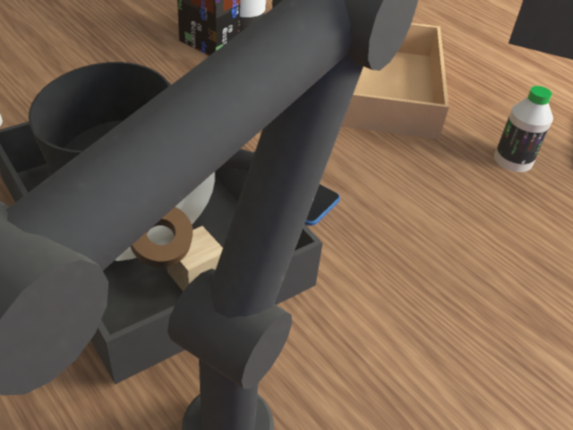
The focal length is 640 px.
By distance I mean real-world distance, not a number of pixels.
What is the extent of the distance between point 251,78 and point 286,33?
0.128 ft

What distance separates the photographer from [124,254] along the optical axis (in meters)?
0.75

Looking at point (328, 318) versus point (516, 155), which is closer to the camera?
point (328, 318)

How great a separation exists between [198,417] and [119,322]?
167 mm

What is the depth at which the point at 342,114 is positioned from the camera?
0.43 metres

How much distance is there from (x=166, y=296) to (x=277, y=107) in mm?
438

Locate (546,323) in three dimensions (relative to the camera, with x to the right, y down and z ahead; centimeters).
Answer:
(30.9, 12.9, 76.6)

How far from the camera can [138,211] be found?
0.31m

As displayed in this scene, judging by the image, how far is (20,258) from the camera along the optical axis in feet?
0.86

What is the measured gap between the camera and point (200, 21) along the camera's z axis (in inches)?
43.91

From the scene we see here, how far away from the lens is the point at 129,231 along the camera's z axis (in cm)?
30.6

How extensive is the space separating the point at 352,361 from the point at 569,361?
249 millimetres

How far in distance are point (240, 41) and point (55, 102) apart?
1.708 feet

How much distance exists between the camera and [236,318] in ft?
1.54

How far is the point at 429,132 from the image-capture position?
3.315 ft

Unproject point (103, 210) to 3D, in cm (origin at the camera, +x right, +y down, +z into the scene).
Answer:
(-8.4, -0.2, 29.4)

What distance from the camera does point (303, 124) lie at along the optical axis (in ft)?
1.38

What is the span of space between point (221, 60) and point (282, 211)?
130 mm

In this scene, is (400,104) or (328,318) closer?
(328,318)

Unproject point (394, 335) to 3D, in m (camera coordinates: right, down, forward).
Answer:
(0.124, 0.138, 0.736)
